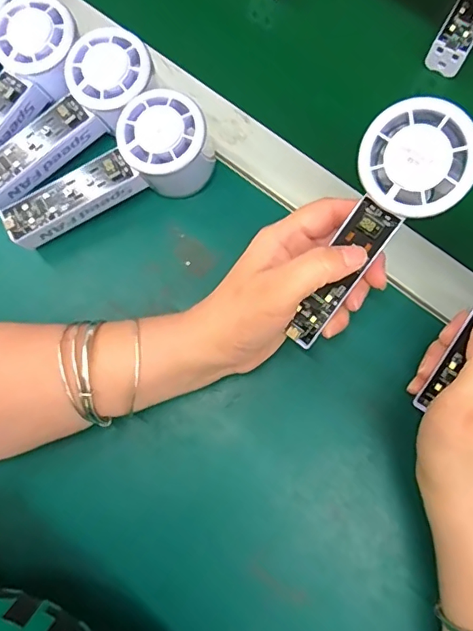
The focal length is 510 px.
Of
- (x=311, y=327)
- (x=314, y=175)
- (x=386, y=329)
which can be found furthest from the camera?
(x=314, y=175)

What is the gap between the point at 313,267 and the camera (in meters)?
0.272

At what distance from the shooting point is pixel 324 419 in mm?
351

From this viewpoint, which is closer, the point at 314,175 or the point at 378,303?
the point at 378,303

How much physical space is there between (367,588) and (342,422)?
0.102 metres

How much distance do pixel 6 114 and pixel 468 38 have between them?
1.126 feet

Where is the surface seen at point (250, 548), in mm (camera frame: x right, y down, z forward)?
(10, 152, 342)

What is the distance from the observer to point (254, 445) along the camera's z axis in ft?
1.159

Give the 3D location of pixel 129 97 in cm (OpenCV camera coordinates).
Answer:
(-7.1, -14.4, 33.2)

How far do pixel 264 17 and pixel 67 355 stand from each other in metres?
0.345

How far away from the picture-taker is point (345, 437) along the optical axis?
1.136 ft

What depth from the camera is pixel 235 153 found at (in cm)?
38.7

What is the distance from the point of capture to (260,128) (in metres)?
0.390

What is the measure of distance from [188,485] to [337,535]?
10.3 cm

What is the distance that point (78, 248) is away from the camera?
1.246 feet

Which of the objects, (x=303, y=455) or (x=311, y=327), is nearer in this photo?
(x=311, y=327)

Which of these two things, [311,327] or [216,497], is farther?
[216,497]

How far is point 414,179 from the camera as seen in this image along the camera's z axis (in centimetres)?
25.2

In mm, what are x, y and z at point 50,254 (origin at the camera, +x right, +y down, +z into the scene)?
(-138, -46, 380)

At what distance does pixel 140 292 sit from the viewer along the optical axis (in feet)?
1.226

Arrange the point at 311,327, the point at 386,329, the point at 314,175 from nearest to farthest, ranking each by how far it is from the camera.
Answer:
the point at 311,327 < the point at 386,329 < the point at 314,175

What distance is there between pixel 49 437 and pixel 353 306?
0.204m

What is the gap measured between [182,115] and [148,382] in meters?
0.171
